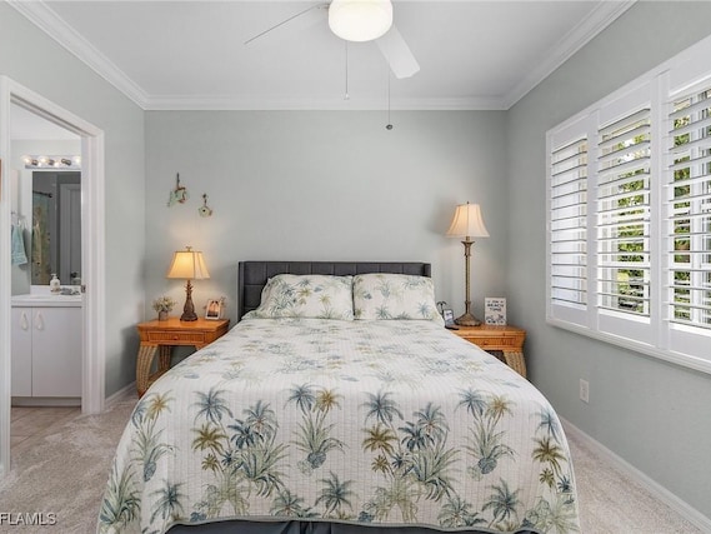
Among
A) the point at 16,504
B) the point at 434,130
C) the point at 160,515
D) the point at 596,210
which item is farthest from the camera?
the point at 434,130

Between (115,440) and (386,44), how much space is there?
2.97m

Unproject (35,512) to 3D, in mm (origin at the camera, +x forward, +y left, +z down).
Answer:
(1931, 1505, 1155)

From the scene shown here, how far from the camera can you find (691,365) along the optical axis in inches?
68.4

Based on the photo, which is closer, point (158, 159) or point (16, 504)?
point (16, 504)

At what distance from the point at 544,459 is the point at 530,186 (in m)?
2.46

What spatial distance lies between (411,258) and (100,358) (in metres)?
2.72

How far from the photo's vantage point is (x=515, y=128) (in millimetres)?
3559

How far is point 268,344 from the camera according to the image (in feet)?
7.31

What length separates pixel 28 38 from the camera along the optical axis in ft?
8.01

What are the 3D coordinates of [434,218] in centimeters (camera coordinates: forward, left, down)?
(374, -75, -46)

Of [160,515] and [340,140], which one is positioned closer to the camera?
[160,515]

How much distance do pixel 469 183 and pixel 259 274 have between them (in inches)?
84.4

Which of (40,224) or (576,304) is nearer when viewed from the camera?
(576,304)

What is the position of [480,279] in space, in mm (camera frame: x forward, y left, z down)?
(3745, -1196, 119)

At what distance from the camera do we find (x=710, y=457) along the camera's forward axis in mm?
1678

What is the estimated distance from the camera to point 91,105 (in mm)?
3061

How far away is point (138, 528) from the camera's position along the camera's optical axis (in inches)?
59.7

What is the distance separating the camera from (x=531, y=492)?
4.71ft

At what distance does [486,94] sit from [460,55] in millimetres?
819

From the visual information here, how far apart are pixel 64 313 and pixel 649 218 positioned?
4132mm

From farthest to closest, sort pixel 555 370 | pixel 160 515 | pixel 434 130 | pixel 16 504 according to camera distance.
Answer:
pixel 434 130 → pixel 555 370 → pixel 16 504 → pixel 160 515

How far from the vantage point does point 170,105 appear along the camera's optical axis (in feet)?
12.4
